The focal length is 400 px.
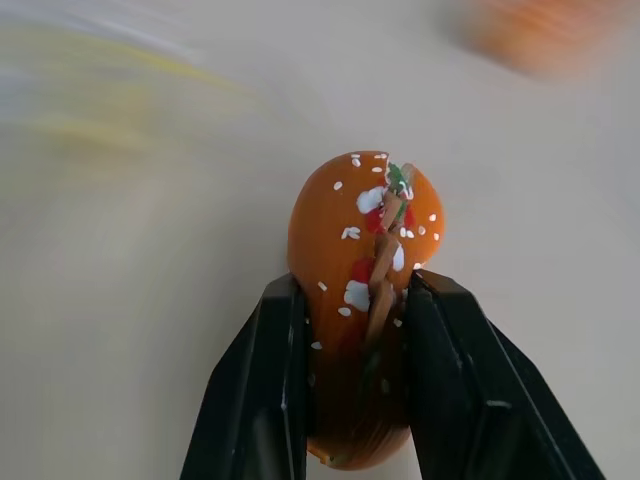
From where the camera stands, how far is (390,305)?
73 mm

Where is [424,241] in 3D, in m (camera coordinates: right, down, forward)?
(0.023, 0.000, 0.084)

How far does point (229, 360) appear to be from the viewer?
2.47 inches

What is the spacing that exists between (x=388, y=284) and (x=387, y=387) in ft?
0.062

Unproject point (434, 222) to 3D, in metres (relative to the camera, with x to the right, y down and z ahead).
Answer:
(0.027, -0.004, 0.089)

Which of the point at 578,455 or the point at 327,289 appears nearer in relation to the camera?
the point at 578,455

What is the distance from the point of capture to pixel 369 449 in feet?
0.238

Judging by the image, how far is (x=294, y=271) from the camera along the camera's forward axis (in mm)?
83

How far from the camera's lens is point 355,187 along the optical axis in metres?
0.084

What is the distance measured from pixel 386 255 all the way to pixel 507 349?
0.084 feet

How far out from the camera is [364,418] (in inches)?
2.80

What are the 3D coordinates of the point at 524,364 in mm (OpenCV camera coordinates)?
(33, 20, 62)

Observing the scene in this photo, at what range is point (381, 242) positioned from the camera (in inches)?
2.99

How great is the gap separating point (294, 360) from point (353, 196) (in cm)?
3.7

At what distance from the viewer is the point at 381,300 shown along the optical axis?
7.2 centimetres

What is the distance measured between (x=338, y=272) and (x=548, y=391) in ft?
0.129

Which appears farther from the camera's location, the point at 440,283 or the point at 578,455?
the point at 440,283

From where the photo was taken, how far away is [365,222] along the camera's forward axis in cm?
7.8
